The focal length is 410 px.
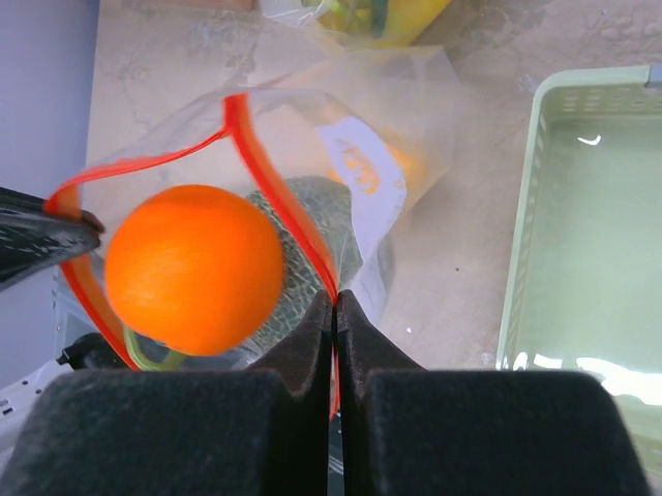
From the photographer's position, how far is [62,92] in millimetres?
624

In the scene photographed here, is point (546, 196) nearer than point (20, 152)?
Yes

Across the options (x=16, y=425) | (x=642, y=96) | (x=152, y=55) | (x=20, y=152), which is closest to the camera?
(x=642, y=96)

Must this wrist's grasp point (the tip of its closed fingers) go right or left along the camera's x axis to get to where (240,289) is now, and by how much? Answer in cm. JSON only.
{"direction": "left", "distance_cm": 3.8}

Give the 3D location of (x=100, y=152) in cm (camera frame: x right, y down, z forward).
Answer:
(-37.4, -16.0, 63.5)

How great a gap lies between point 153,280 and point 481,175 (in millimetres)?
319

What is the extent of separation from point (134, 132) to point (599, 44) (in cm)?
57.7

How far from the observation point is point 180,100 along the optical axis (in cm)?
54.4

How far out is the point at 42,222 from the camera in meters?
0.159

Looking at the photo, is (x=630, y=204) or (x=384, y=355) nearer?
(x=384, y=355)

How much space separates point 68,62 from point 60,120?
0.089 meters

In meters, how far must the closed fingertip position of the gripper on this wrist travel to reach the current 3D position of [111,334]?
0.126

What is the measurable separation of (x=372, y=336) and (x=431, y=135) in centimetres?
34.0

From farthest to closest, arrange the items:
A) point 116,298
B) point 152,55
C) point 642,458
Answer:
point 152,55, point 642,458, point 116,298

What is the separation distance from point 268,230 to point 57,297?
73.2 cm

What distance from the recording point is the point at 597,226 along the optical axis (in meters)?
0.343

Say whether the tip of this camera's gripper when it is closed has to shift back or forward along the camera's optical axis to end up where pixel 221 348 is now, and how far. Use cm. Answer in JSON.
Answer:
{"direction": "forward", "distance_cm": 2.2}

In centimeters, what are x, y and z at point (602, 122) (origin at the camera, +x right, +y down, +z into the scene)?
(21.9, -10.9, 33.3)

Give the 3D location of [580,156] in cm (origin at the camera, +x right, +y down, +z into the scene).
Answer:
(20.7, -8.3, 34.3)

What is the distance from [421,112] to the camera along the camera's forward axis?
39.9cm

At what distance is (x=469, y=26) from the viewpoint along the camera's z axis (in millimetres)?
372

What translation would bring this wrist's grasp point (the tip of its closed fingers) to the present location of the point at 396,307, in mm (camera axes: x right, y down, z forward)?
(64, 42, 288)

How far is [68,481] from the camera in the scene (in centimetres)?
3.0

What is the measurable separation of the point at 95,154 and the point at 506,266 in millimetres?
627

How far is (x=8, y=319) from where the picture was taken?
67.1cm

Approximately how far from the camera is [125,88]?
591 mm

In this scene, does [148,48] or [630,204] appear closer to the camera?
[630,204]
